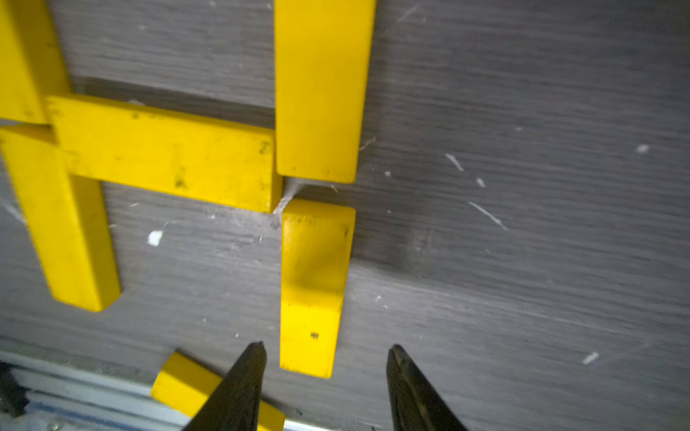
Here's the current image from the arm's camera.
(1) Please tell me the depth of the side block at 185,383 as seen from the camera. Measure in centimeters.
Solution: The side block at 185,383 appears at a camera distance of 15.3 cm.
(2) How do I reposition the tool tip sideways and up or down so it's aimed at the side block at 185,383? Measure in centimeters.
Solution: Getting the TCP in line with the side block at 185,383 takes 9.6 cm to the left and 6.9 cm down.
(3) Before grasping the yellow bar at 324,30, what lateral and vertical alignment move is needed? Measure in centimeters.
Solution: In the plane at right angles to the fingers, the tool must move to align with the yellow bar at 324,30 by 0.4 cm to the left and 10.1 cm up.
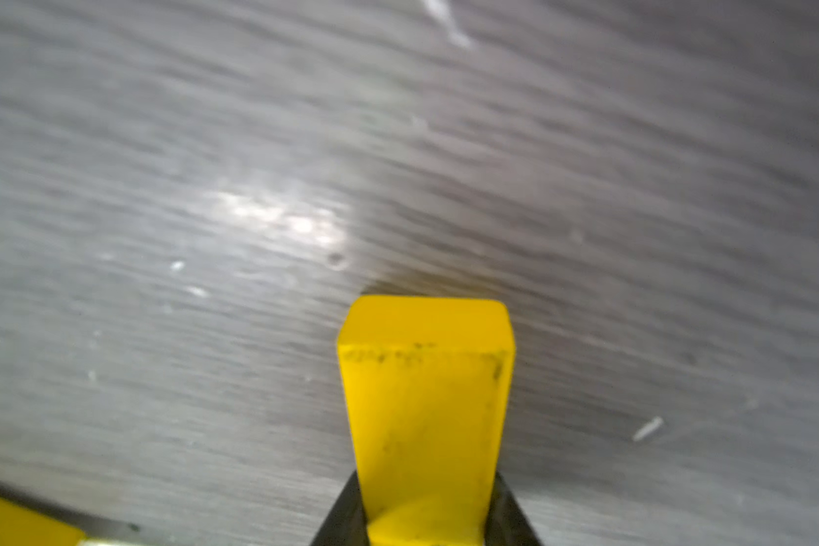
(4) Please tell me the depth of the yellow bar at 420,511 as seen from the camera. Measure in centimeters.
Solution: The yellow bar at 420,511 appears at a camera distance of 7.6 cm.
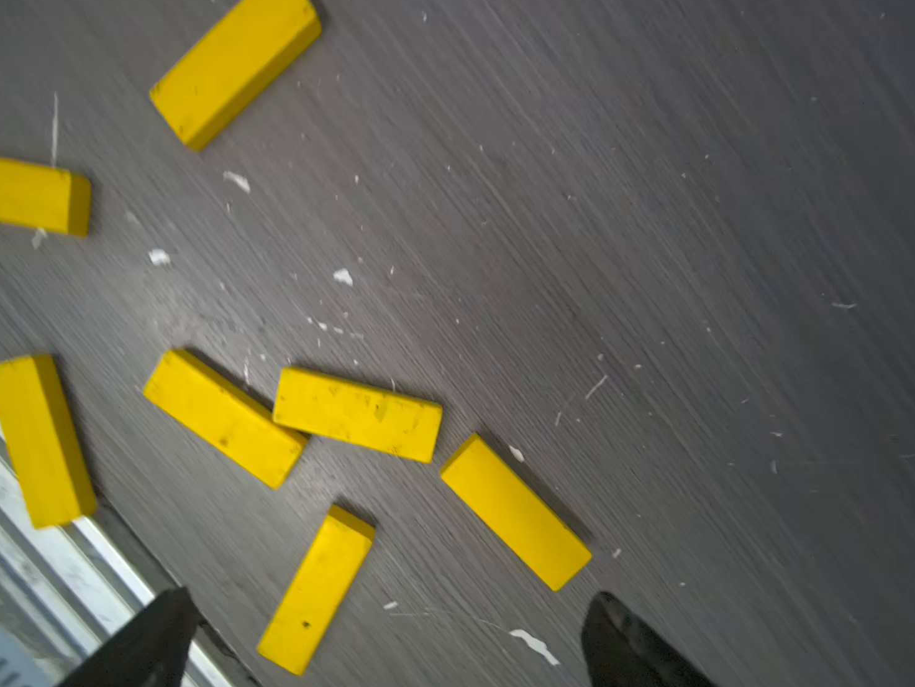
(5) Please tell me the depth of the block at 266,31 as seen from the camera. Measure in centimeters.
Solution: The block at 266,31 appears at a camera distance of 20.6 cm.
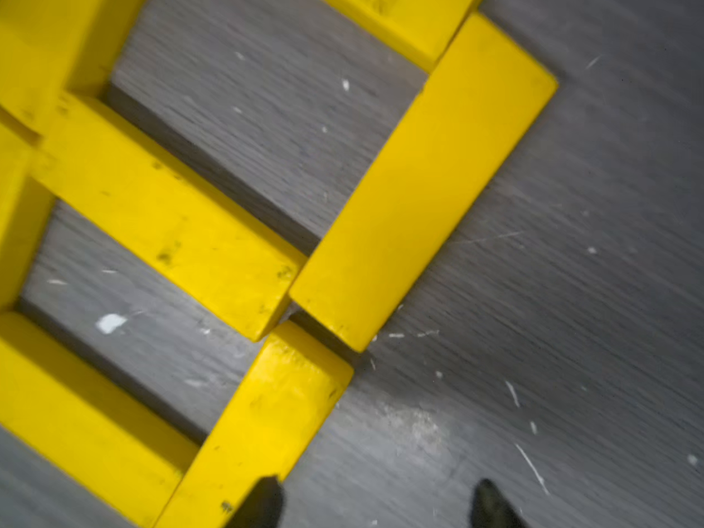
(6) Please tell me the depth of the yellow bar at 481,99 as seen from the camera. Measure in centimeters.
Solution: The yellow bar at 481,99 appears at a camera distance of 9.6 cm.
